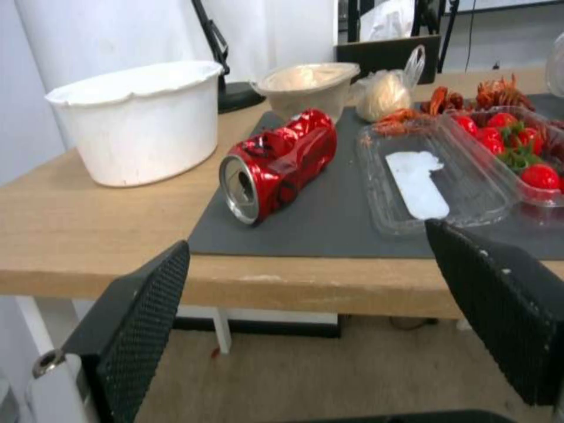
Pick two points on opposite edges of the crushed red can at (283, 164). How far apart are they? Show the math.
Actual span ≈ 14.0 cm
Endpoints: (224, 194), (337, 138)
Span in pixels = √((337 - 224)² + (194 - 138)²) = 126 px
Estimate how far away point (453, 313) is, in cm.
21.1
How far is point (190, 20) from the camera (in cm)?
77.0
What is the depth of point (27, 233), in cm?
33.2
